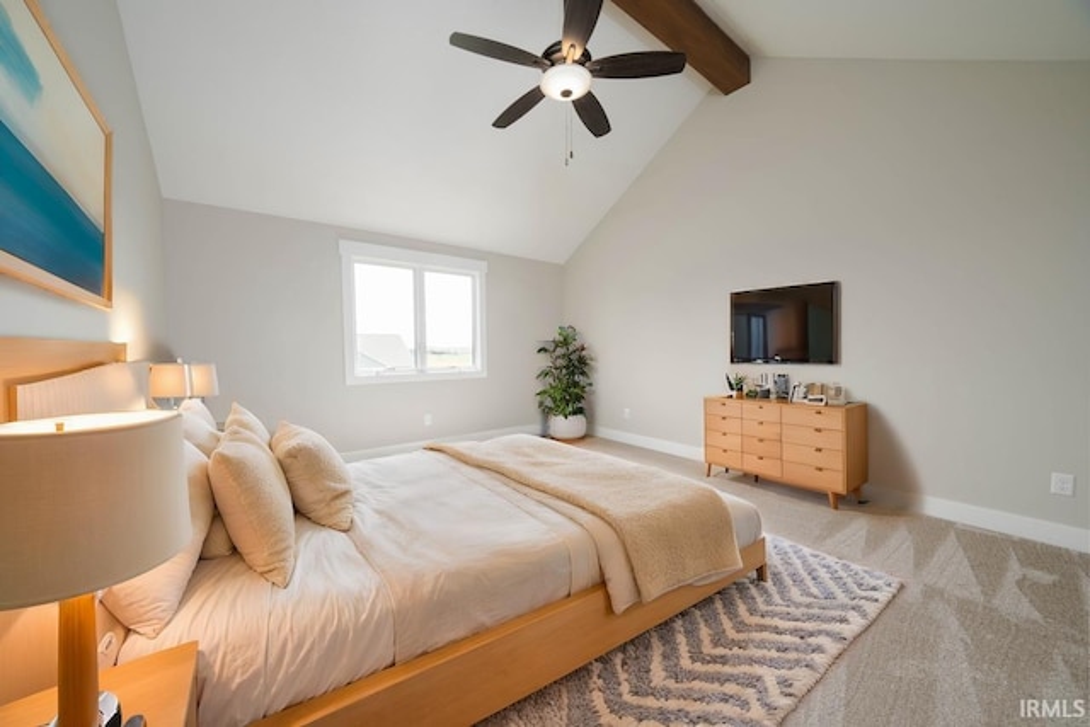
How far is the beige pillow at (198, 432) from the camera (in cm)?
170.0
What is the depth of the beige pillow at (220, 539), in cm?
131.4
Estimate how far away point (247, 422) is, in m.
1.803
